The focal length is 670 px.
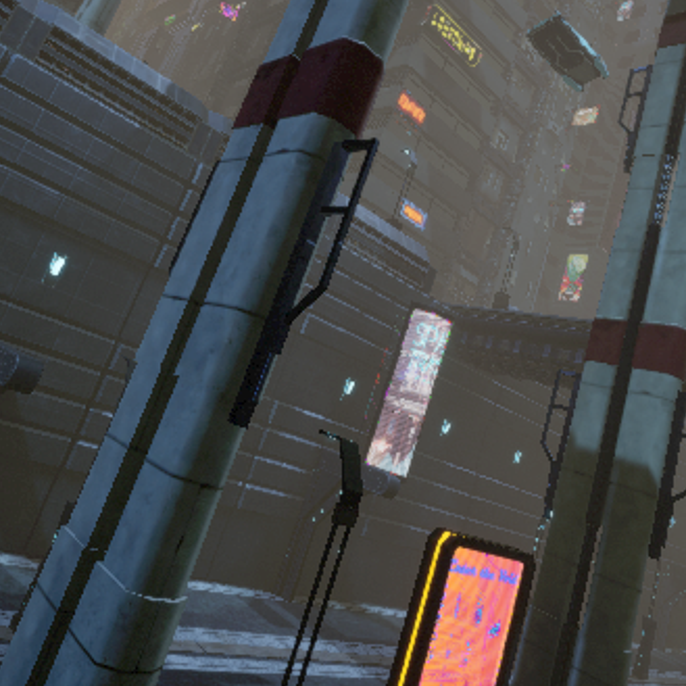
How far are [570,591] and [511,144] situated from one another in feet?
137

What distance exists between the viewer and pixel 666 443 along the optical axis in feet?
48.2

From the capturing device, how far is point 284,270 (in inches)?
300

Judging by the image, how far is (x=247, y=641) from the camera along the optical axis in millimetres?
19236

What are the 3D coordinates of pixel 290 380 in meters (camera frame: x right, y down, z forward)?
(-1.79, 1.10, 24.19)

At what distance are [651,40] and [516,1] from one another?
2281cm

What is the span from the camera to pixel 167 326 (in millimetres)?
8469

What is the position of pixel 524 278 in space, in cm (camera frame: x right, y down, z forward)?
(1465, -551, 5324)

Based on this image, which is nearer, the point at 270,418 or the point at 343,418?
the point at 270,418

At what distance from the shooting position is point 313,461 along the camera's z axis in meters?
25.1

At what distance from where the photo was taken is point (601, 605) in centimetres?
1460

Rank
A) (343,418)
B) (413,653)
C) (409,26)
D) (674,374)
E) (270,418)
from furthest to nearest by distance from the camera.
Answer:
(409,26)
(343,418)
(270,418)
(674,374)
(413,653)

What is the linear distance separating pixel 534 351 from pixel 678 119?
11626 millimetres

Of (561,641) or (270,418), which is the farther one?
(270,418)

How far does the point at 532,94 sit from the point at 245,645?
1747 inches

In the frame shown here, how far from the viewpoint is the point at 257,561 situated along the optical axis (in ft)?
80.0

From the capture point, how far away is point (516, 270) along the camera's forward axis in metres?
52.4

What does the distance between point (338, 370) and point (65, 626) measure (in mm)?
17874

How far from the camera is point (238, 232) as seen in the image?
316 inches

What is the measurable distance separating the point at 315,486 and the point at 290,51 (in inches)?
718

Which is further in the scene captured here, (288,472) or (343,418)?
(343,418)

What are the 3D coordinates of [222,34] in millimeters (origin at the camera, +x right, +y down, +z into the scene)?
(-8701, -22326, 44978)

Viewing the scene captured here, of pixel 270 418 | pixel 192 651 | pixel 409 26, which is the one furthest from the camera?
pixel 409 26
